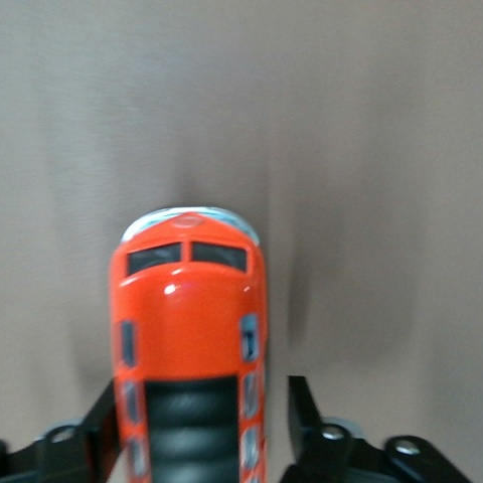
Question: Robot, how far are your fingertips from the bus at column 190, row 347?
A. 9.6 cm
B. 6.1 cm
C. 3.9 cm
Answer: B.

